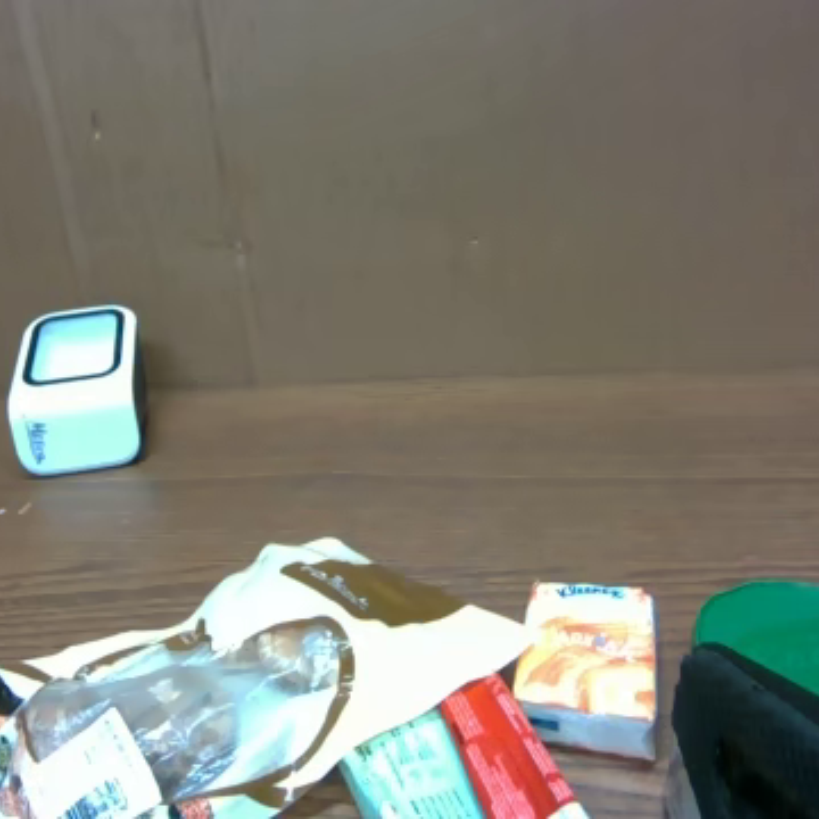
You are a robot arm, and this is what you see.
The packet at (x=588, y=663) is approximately 2.0 in in width.
